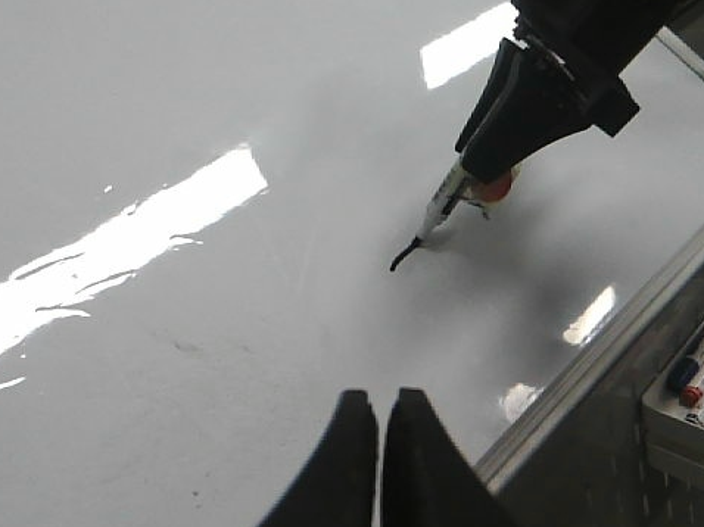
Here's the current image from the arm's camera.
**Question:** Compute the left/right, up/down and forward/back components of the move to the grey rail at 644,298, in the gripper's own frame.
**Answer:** Right: 17.9 centimetres, then down: 13.6 centimetres, then forward: 33.8 centimetres.

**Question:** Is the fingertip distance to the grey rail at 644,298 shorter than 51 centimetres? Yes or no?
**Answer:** Yes.

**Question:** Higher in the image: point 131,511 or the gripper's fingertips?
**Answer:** The gripper's fingertips.

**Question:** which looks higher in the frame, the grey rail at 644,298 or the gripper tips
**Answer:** The grey rail at 644,298.

